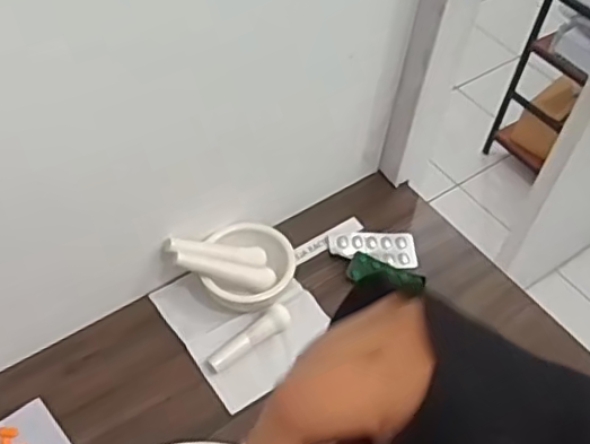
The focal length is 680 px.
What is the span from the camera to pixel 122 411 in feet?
2.103

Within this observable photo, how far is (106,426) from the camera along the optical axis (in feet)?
2.069

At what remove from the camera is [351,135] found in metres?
0.742

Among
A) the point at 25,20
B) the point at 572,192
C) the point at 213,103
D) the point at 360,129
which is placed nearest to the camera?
the point at 25,20

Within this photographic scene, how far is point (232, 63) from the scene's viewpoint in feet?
2.107

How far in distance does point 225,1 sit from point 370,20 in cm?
13.7

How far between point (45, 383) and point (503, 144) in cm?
154.8

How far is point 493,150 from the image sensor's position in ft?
6.378

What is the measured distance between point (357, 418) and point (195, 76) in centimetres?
49.7

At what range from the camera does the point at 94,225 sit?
2.215ft

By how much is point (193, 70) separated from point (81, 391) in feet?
1.054

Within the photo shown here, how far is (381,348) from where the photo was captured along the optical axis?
21.2 cm

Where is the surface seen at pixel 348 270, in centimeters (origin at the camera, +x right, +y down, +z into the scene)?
(5.8, 5.3, 74.6)

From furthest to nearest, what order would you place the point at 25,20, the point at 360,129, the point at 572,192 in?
the point at 572,192 > the point at 360,129 > the point at 25,20

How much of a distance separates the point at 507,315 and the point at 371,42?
32.1cm

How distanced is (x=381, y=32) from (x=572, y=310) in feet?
4.210

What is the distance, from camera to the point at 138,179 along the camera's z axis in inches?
26.62

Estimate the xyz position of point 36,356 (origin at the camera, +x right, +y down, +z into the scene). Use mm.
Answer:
(-260, 135, 692)

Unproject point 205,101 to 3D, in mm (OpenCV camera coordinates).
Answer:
(-85, -116, 657)

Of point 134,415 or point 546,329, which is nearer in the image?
point 134,415

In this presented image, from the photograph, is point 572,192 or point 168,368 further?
point 572,192

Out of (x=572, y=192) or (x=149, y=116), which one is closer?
(x=149, y=116)

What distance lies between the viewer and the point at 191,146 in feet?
2.214
